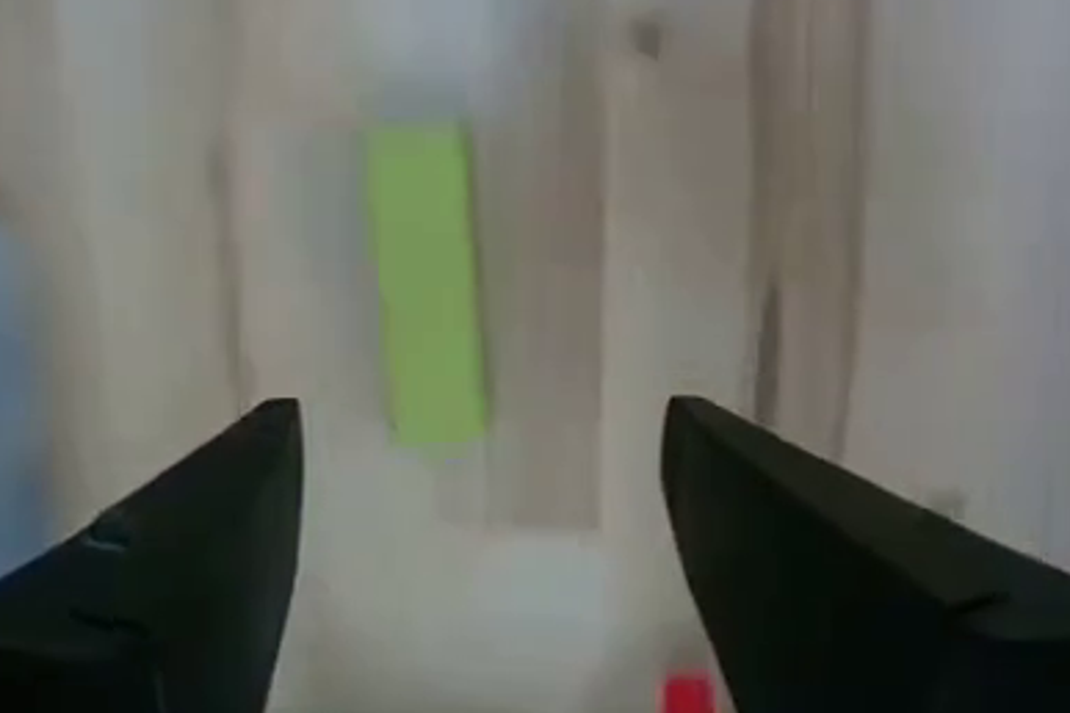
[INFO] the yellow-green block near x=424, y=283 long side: 8.0 centimeters
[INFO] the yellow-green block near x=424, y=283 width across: 2.3 centimeters
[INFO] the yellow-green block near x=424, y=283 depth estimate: 21.7 centimeters
